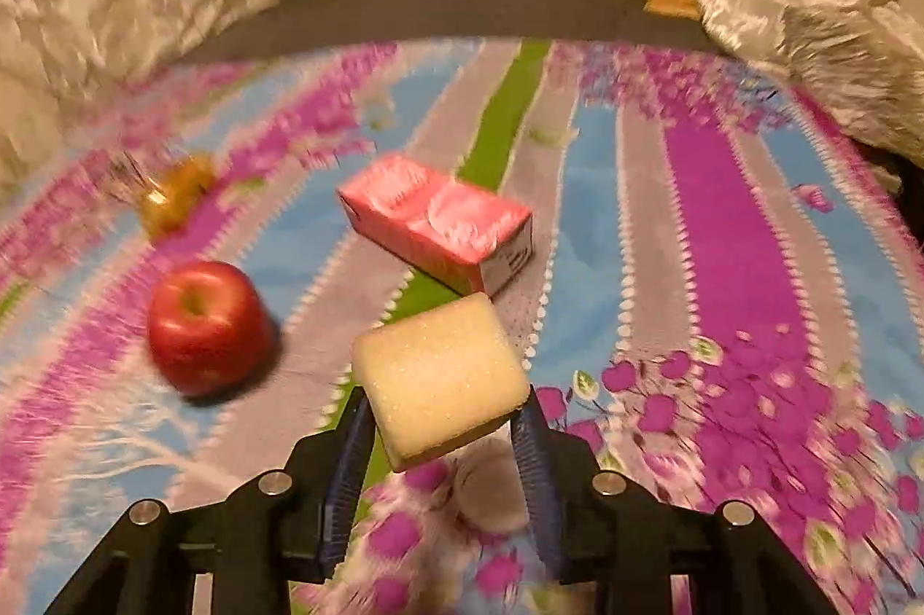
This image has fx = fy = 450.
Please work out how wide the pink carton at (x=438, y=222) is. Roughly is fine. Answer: 6 cm
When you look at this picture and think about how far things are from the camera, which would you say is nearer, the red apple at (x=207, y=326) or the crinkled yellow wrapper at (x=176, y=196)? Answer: the red apple
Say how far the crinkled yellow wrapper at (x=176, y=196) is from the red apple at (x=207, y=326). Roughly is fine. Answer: 21 cm
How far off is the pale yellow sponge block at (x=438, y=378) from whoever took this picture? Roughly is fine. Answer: 11 cm
